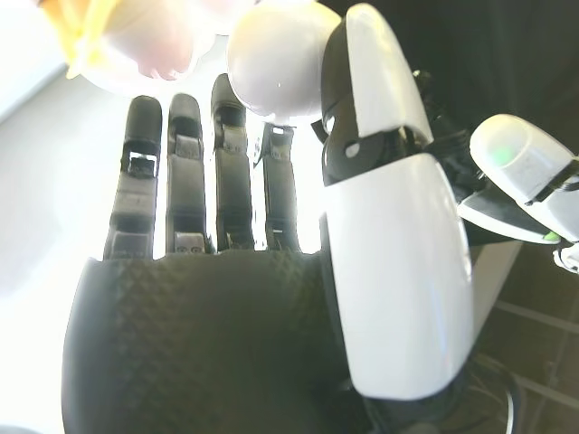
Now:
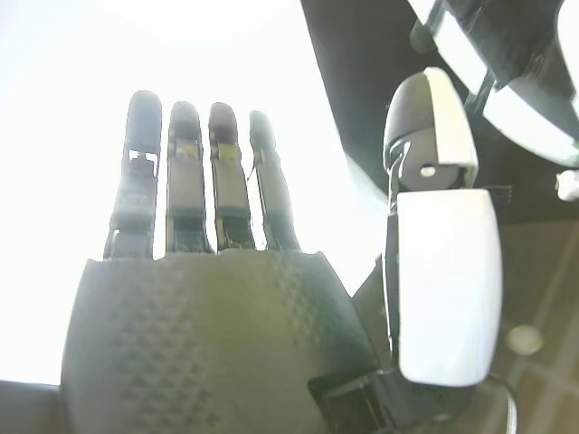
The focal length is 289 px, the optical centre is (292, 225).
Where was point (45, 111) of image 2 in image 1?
[100, 224]
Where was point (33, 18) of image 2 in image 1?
[85, 160]
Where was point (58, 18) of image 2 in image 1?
[102, 155]
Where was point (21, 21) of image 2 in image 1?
[77, 164]
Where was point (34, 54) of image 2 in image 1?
[89, 185]
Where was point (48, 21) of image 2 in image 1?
[95, 159]
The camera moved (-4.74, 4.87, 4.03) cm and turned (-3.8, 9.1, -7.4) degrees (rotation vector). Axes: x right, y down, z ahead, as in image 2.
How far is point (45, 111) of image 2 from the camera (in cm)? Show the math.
In image 1: (100, 224)
Lens distortion: too large to triangulate
Depth ≈ 24.7 cm
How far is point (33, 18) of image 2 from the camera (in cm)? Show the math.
In image 1: (85, 160)
Lens distortion: too large to triangulate
Depth ≈ 22.2 cm
